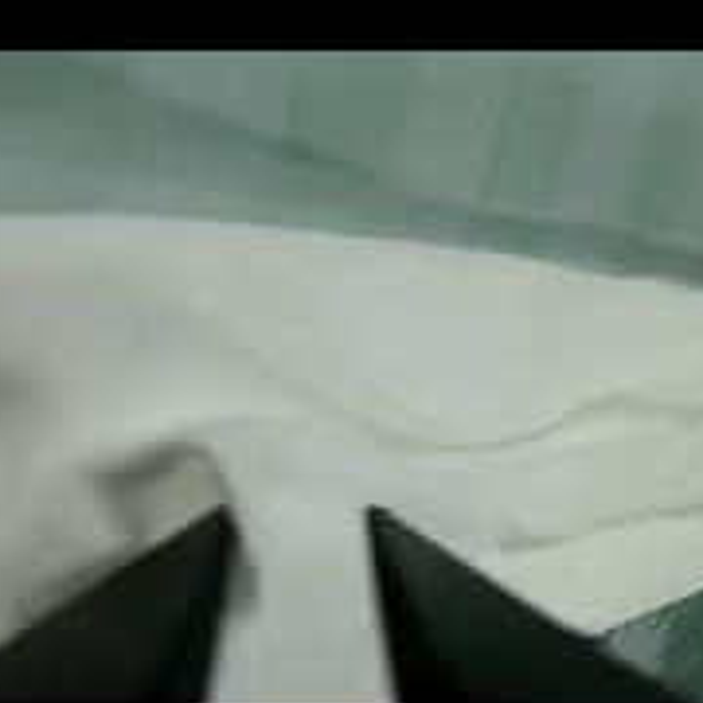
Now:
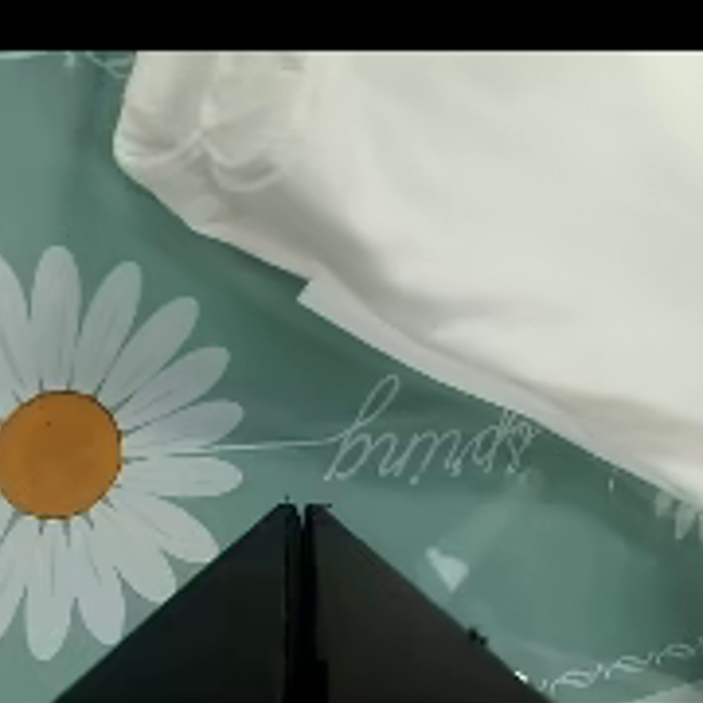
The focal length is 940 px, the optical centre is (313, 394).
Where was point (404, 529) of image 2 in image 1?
out of view
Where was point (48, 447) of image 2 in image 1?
out of view
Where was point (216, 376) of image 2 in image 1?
out of view
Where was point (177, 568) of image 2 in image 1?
out of view
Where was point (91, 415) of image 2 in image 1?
out of view
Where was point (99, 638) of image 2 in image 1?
out of view
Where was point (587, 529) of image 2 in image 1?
out of view
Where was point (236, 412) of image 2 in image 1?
out of view
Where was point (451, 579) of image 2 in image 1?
out of view
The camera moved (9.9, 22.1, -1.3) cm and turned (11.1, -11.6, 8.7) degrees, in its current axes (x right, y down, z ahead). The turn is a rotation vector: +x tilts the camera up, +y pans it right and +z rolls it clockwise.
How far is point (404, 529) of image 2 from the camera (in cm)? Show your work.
Match in image 1: out of view, so can't triangulate
Depth: about 34.8 cm
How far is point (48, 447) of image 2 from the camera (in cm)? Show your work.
Match in image 1: out of view, so can't triangulate
Depth: about 27.2 cm
